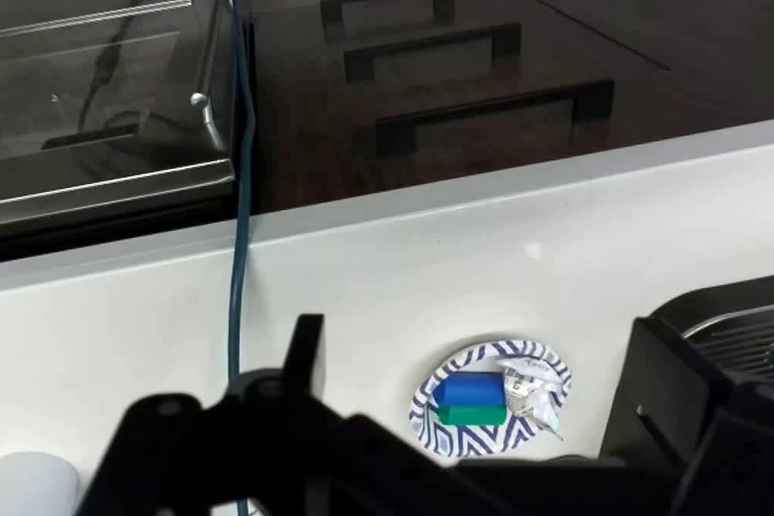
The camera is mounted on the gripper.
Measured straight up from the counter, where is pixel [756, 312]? Approx. 39 mm.
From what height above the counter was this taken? Approx. 346 mm.
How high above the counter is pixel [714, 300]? Approx. 16 mm.
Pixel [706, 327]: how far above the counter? Approx. 39 mm.
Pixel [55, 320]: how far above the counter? Approx. 0 mm.
